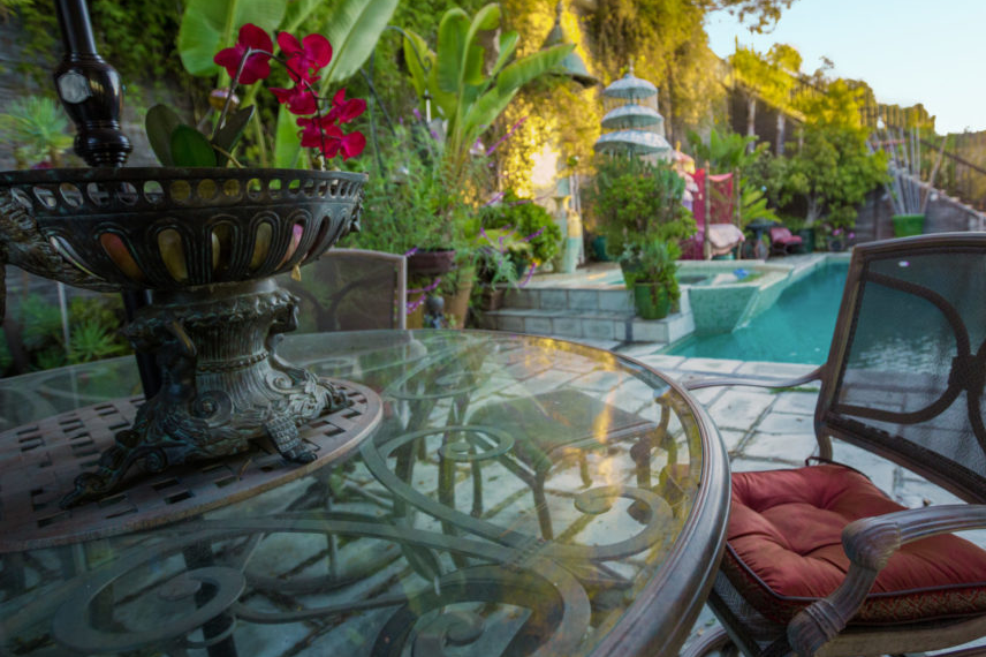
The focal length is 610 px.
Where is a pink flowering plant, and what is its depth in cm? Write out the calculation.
Location: (291, 99)
Opposite edges: (146, 134), (361, 99)
Size in pixels = sqrt((361 - 146)^2 + (134 - 99)^2) = 218 px
True size: about 35.0 cm
Depth = focal length * true size / size in pixels = 610 * 35.0 / 218 = 97.9 cm
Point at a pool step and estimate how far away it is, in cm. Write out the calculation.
Location: (585, 315)
Opposite edges: (486, 312), (694, 324)
Size in pixels = sqrt((694 - 486)^2 + (324 - 312)^2) = 208 px
True size: about 135.5 cm
Depth = focal length * true size / size in pixels = 610 * 135.5 / 208 = 397.4 cm
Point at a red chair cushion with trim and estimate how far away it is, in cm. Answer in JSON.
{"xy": [817, 559], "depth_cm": 103.7}
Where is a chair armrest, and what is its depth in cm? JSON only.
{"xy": [918, 526], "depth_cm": 91.3}
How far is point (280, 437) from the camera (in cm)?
98.0
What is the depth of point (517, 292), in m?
4.286
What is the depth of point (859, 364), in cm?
129.2
